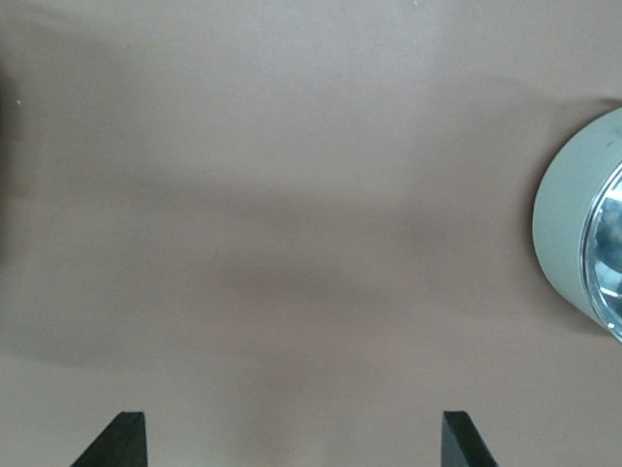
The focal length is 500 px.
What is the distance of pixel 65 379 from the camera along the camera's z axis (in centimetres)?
64.9

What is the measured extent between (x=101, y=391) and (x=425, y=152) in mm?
503

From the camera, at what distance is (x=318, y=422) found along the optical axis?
65.5 centimetres

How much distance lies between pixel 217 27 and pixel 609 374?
0.632 m

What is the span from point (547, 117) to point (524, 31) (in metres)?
0.096

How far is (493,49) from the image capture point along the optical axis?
531 mm

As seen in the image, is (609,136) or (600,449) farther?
(600,449)

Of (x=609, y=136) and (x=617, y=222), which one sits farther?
(x=617, y=222)

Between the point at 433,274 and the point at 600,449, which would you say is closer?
the point at 433,274

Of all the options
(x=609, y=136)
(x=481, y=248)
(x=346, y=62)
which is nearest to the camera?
(x=609, y=136)

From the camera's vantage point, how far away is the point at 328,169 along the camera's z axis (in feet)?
1.867

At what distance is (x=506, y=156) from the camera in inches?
22.02

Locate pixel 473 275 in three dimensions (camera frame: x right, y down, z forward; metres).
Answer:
(0.196, 0.051, 0.597)

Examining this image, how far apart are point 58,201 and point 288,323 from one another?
0.998ft

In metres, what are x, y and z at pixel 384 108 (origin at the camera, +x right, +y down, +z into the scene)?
(0.081, -0.138, 0.550)

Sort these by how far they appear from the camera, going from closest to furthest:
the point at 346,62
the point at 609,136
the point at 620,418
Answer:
the point at 609,136 → the point at 346,62 → the point at 620,418

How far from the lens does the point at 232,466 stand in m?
0.677

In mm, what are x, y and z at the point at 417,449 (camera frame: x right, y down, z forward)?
(143, 288, 663)

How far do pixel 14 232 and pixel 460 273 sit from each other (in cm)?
53.1

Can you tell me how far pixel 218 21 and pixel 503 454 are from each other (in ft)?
2.112

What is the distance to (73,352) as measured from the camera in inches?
25.14

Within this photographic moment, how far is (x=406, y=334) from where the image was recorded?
619 millimetres

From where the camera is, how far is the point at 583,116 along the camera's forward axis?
1.788 ft
